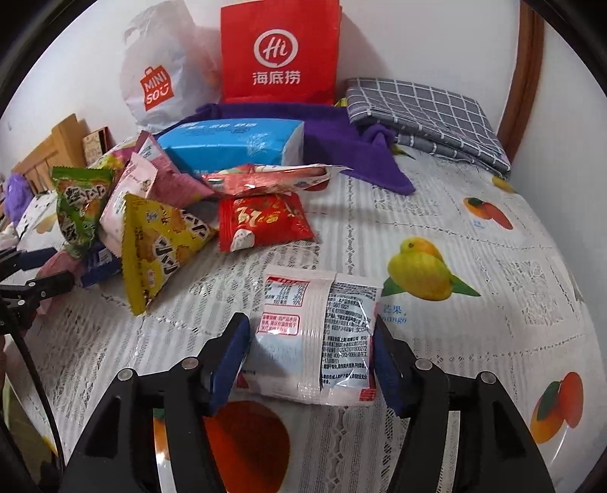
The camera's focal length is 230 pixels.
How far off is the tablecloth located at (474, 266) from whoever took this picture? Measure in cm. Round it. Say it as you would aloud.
sixteen centimetres
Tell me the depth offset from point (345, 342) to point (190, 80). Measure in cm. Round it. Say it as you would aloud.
twenty-four centimetres
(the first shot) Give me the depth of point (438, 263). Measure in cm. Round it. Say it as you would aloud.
sixteen centimetres
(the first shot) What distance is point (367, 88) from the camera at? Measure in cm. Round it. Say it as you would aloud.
thirty-nine centimetres
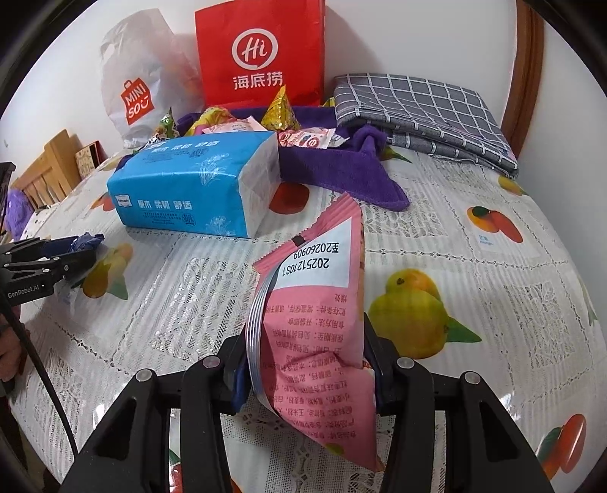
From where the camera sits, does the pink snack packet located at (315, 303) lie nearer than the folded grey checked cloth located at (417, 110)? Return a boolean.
true
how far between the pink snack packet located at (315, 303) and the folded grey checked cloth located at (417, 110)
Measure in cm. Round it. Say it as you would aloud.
forty centimetres
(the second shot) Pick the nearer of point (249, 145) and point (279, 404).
point (279, 404)
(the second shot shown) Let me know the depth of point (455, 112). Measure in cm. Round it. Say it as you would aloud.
thirty-two centimetres
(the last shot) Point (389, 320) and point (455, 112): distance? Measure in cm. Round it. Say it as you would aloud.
forty-five centimetres
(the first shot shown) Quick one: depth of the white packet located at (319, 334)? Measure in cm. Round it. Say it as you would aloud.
ten centimetres
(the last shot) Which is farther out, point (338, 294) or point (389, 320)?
point (389, 320)
